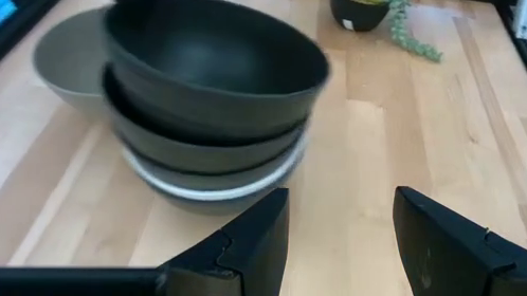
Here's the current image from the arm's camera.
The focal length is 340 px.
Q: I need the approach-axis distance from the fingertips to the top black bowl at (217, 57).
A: 201 millimetres ahead.
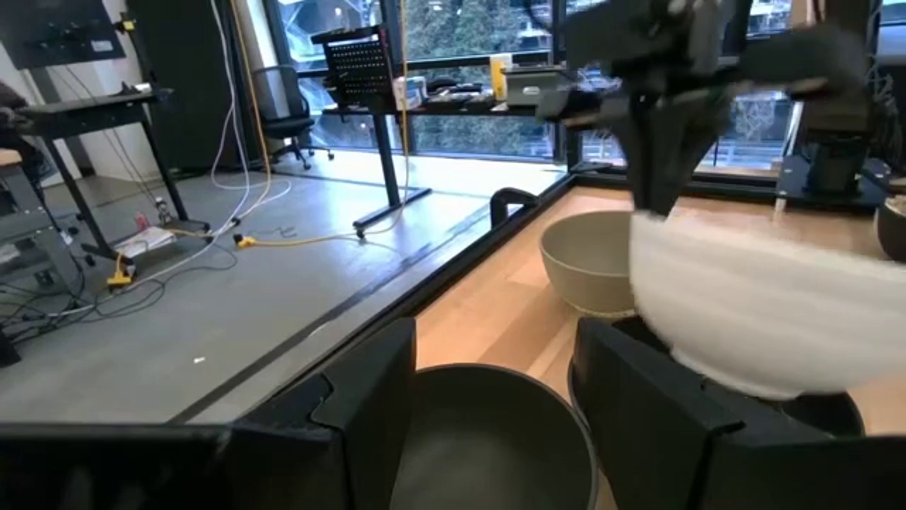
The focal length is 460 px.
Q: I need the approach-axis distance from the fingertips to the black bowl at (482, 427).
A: 151 millimetres ahead.
